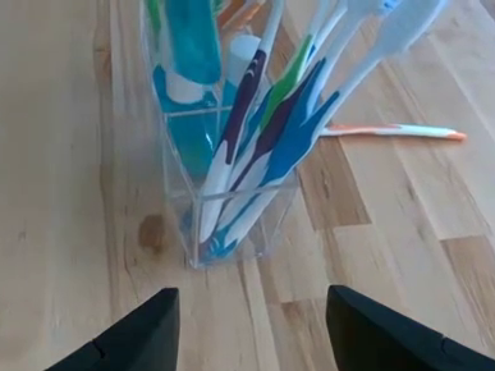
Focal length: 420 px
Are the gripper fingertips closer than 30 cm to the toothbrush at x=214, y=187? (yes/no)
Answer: yes
